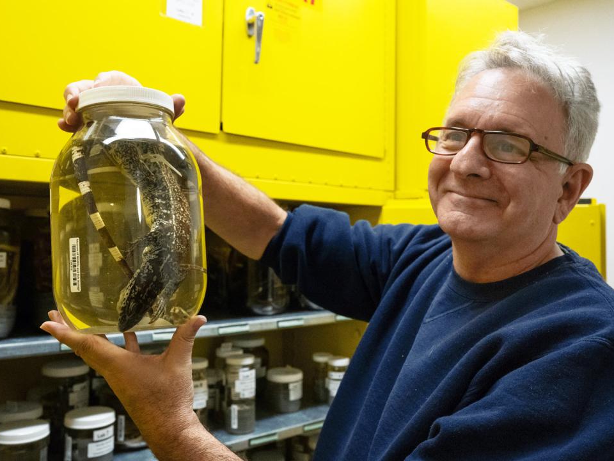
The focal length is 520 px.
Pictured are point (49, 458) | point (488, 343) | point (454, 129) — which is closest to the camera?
point (488, 343)

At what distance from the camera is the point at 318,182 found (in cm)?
179

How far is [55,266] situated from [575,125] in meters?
0.99

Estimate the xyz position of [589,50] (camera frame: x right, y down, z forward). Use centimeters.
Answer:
(183, -117, 332)

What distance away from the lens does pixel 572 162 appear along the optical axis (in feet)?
3.42

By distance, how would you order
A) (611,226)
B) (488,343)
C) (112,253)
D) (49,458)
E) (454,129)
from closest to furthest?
(112,253)
(488,343)
(454,129)
(49,458)
(611,226)

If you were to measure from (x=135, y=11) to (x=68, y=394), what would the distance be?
1.08 metres

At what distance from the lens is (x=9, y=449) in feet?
4.24

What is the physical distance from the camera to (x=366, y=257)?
1.39 m

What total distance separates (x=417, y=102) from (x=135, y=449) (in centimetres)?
154

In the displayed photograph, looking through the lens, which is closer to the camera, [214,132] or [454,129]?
[454,129]

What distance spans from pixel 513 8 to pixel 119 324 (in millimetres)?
2123

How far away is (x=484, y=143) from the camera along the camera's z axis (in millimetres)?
1034

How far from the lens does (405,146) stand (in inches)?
79.5

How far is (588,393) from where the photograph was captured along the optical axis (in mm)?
791

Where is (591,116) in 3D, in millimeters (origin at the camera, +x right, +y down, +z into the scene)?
(589, -237, 1063)

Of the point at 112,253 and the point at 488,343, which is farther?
the point at 488,343

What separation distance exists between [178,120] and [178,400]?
34.3 inches

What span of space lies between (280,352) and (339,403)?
1.19 m

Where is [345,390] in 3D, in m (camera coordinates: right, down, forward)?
(0.09, 0.38, 1.23)

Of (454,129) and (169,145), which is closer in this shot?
(169,145)

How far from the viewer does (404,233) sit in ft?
4.60

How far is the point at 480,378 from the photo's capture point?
2.87 feet
